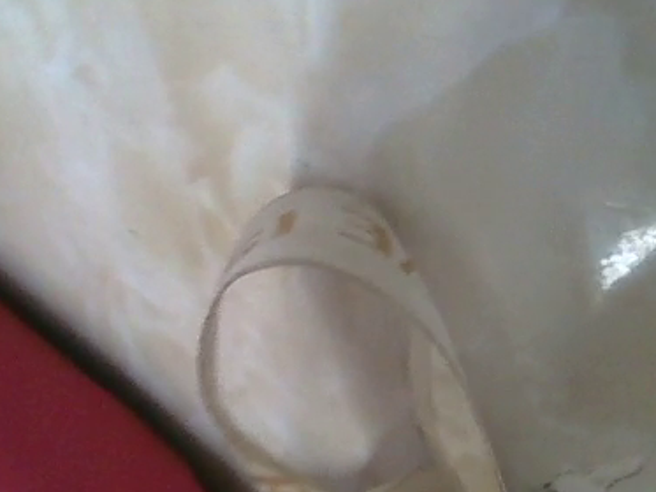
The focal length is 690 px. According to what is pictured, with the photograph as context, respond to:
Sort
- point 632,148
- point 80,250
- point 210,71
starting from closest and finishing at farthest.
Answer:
point 632,148 < point 210,71 < point 80,250

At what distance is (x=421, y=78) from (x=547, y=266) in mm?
26

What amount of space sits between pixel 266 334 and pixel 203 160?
34 millimetres

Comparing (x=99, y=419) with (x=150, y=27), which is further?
(x=99, y=419)

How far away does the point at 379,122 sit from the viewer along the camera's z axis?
0.277ft

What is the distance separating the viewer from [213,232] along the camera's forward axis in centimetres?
11.5

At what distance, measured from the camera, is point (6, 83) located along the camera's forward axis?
0.128 meters

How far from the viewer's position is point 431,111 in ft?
0.261

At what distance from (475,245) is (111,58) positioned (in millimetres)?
62

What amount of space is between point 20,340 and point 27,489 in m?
0.041

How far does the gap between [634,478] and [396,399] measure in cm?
3.6

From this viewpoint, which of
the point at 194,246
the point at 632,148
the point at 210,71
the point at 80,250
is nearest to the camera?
the point at 632,148

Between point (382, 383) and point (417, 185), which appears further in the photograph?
point (382, 383)

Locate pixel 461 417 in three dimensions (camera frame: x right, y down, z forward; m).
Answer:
(0.020, 0.025, 0.101)

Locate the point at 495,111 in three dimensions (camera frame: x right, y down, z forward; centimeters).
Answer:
(1.7, -1.4, 7.5)

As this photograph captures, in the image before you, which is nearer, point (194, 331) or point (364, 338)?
point (364, 338)

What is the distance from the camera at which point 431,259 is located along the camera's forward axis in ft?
0.299

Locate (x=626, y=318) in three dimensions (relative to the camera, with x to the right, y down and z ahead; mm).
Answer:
(33, 8, 79)

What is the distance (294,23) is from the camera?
0.084m

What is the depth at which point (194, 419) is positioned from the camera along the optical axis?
161 millimetres

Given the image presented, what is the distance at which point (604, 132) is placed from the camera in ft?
0.229

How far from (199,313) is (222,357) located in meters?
0.011

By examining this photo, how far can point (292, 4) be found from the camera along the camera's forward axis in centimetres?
8.2
